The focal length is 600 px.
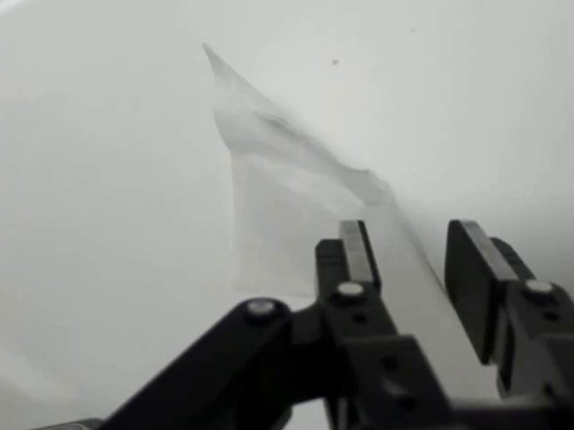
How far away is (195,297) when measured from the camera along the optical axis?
14.32 inches

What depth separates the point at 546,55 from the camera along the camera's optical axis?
249 millimetres

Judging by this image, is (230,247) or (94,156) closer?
(94,156)

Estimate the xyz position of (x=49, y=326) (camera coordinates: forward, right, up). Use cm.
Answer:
(39.3, -15.3, -7.2)

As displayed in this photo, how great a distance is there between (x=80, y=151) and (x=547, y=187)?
230 millimetres

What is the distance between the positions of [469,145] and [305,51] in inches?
3.56

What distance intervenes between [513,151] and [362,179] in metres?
0.072

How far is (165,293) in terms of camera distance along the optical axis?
0.363m

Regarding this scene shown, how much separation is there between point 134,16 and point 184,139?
2.48 inches

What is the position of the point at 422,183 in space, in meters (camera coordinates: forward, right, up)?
(0.297, 0.067, 0.016)

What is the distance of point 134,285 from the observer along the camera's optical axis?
1.181 feet

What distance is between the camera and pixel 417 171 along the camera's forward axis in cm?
29.2

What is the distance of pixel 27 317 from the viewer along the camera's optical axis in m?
0.387

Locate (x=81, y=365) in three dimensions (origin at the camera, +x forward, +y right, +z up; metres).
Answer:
(0.420, -0.141, -0.103)

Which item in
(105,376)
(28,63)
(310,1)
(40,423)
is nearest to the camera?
(310,1)

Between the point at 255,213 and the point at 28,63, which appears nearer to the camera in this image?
the point at 28,63

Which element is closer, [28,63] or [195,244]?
[28,63]

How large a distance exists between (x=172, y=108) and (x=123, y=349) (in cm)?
19.7

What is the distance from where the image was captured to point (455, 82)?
0.259 m

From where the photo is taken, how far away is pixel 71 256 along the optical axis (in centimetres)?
34.7

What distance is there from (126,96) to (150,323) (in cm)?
16.5

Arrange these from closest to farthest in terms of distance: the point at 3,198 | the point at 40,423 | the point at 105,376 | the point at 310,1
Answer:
the point at 310,1
the point at 3,198
the point at 105,376
the point at 40,423

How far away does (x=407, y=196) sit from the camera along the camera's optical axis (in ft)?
0.995
